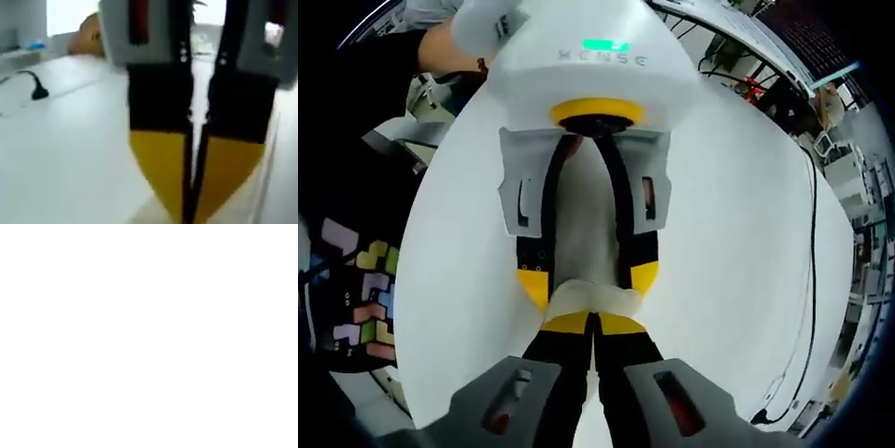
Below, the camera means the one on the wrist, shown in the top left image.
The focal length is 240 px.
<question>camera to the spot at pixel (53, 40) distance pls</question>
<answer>3596 millimeters</answer>
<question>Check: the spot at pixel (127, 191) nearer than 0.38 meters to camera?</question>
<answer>Yes</answer>
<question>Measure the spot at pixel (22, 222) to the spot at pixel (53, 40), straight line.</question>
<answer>3974 millimeters</answer>
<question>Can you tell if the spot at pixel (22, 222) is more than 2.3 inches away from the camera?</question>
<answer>Yes</answer>
